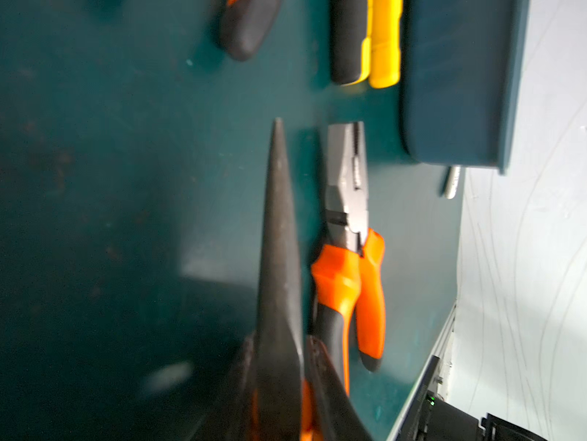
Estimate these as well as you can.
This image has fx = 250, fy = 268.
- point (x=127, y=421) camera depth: 0.066 m
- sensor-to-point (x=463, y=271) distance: 0.574 m
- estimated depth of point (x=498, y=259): 0.530 m
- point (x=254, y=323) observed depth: 0.098 m
